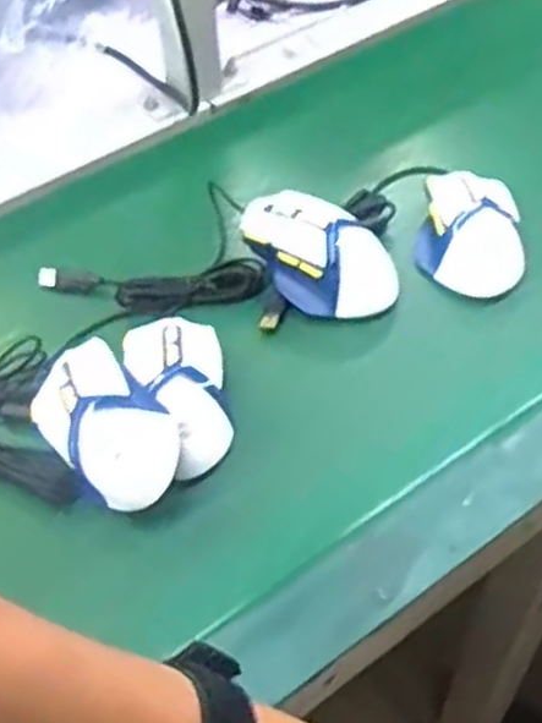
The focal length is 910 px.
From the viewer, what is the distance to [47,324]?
2.288ft

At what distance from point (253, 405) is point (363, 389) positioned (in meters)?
0.079

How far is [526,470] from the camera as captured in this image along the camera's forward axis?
56.0cm

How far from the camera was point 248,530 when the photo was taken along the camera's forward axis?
0.569 meters

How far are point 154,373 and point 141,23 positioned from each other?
0.483 meters

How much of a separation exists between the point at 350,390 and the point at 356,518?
0.322 ft

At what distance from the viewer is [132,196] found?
801mm

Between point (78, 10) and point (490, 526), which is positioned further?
point (78, 10)

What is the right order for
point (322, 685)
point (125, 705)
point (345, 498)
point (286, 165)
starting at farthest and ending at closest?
1. point (286, 165)
2. point (345, 498)
3. point (322, 685)
4. point (125, 705)

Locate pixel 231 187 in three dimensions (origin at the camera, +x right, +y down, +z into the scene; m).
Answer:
(-0.035, -0.152, 0.815)

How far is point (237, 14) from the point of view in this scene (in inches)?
37.81

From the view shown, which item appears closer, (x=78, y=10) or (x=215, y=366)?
(x=215, y=366)

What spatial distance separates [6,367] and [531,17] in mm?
621

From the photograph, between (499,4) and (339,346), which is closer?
(339,346)

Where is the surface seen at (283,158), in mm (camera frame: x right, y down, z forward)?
(11, -183, 836)

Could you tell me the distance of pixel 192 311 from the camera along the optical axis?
679mm

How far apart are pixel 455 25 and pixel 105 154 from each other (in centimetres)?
36.5

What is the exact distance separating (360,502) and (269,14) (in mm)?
589

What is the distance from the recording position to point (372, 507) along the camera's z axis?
0.579 m

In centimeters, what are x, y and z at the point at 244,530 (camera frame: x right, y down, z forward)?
(-1.7, 10.7, 56.9)

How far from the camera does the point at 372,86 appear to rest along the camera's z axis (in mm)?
863

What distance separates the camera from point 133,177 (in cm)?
80.9

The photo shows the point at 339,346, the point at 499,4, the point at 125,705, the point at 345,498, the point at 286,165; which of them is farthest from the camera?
the point at 499,4
